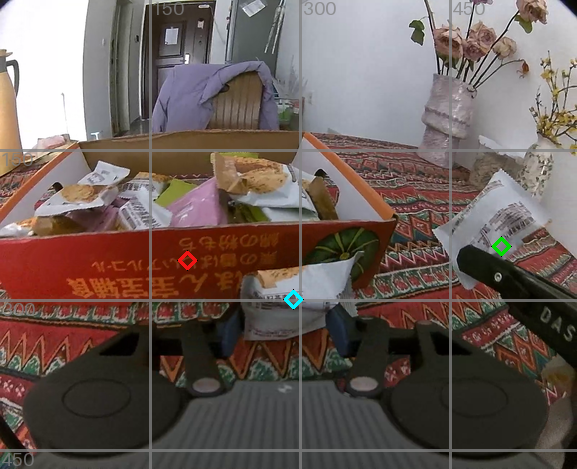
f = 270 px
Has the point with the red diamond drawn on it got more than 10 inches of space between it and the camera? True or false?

False.

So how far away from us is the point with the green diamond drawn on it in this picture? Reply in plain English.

The point with the green diamond drawn on it sits about 5.3 inches away.

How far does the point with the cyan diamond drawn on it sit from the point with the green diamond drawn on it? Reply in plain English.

approx 5.5 inches

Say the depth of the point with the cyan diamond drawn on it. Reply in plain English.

5.1 inches or so.

